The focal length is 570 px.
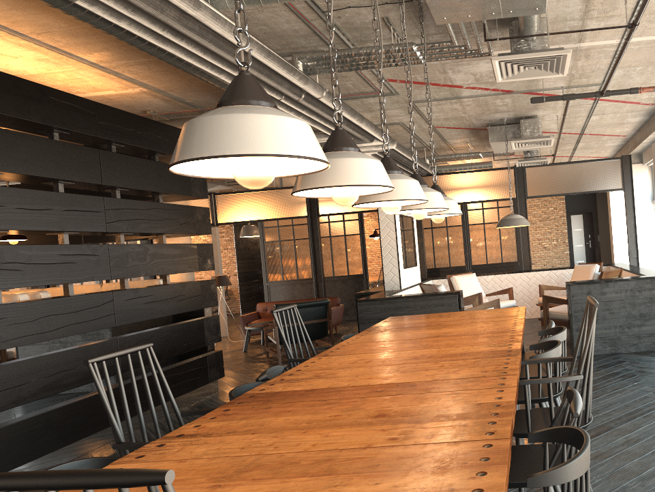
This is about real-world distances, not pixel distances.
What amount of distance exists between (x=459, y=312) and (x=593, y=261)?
13.4m

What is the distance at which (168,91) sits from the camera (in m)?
6.42

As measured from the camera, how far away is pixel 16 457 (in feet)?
14.6

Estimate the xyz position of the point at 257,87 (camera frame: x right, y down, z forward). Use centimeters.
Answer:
(-15, -38, 148)

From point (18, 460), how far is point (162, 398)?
2.27 meters

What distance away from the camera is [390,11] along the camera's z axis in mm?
4290

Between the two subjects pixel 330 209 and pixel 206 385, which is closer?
pixel 206 385

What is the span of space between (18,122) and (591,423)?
457 centimetres

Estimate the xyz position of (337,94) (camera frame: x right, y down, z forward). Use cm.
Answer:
(12, -166, 651)

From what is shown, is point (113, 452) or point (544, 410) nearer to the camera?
point (544, 410)

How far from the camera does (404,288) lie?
7817 mm

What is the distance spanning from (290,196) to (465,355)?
8.97 m

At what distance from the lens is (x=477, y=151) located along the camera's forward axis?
10.4 metres

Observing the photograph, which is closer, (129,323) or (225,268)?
(129,323)

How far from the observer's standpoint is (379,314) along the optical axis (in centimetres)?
655

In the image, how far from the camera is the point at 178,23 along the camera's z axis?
143 inches

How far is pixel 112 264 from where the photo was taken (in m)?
5.41

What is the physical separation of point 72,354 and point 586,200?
49.0 feet

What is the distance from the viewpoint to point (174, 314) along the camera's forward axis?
618 centimetres

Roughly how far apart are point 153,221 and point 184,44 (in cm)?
229

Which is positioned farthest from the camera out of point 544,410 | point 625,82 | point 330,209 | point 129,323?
point 330,209

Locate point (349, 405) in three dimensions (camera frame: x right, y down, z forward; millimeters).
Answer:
(83, 575, 2109)

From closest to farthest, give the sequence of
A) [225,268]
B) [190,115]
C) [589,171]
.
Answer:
[190,115], [589,171], [225,268]
